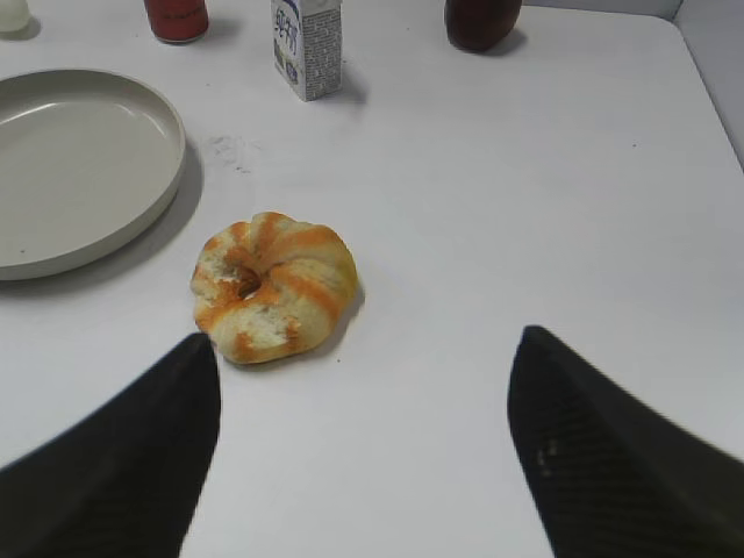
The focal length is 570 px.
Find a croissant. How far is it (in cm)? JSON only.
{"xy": [276, 287], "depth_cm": 33.6}
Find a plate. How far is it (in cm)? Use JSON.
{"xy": [152, 116], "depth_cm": 47.1}
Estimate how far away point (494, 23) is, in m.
0.540
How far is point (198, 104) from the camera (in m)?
0.499
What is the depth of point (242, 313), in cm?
33.7
